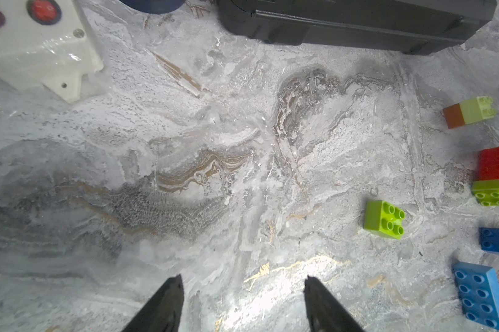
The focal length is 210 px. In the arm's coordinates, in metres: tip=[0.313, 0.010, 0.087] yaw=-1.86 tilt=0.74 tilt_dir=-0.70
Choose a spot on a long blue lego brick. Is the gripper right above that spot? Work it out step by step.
Long blue lego brick: pixel (476, 278)
Spot straight below the gripper: (211, 259)
Gap right in the picture ≈ 0.319 m
Gap up in the picture ≈ -0.040 m
Picture right, in the arm's axes = (cos(yaw), sin(yaw)) = (cos(-1.86), sin(-1.86)) = (-0.285, -0.958)
Picture up, in the arm's axes = (-sin(yaw), cos(yaw)) = (0.958, -0.285)
Move = gap right × picture right + gap up × picture up = 0.319 × (-0.285, -0.958) + (-0.040) × (0.958, -0.285) = (-0.129, -0.294) m
Target = tip + move = (0.313, 0.010) + (-0.129, -0.294) = (0.184, -0.284) m
Distance to move = √((-0.129)² + (-0.294)²) = 0.321 m
Lined up (within 0.02 m)? 0.321 ≥ 0.02, so no
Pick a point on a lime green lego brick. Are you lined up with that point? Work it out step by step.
Lime green lego brick: pixel (384, 216)
Spot straight below the gripper: (211, 259)
Gap right in the picture ≈ 0.177 m
Gap up in the picture ≈ 0.031 m
Picture right, in the arm's axes = (cos(yaw), sin(yaw)) = (cos(-1.86), sin(-1.86)) = (-0.285, -0.958)
Picture up, in the arm's axes = (-sin(yaw), cos(yaw)) = (0.958, -0.285)
Move = gap right × picture right + gap up × picture up = 0.177 × (-0.285, -0.958) + 0.031 × (0.958, -0.285) = (-0.021, -0.178) m
Target = tip + move = (0.313, 0.010) + (-0.021, -0.178) = (0.292, -0.168) m
Distance to move = √((-0.021)² + (-0.178)²) = 0.179 m
Lined up (within 0.02 m)? 0.179 ≥ 0.02, so no
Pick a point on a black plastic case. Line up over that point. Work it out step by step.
Black plastic case: pixel (417, 27)
Spot straight below the gripper: (211, 259)
Gap right in the picture ≈ 0.220 m
Gap up in the picture ≈ 0.228 m
Picture right, in the arm's axes = (cos(yaw), sin(yaw)) = (cos(-1.86), sin(-1.86)) = (-0.285, -0.958)
Picture up, in the arm's axes = (-sin(yaw), cos(yaw)) = (0.958, -0.285)
Move = gap right × picture right + gap up × picture up = 0.220 × (-0.285, -0.958) + 0.228 × (0.958, -0.285) = (0.156, -0.276) m
Target = tip + move = (0.313, 0.010) + (0.156, -0.276) = (0.469, -0.266) m
Distance to move = √(0.156² + (-0.276)²) = 0.317 m
Lined up to begin with (within 0.02 m)? 0.317 ≥ 0.02, so no
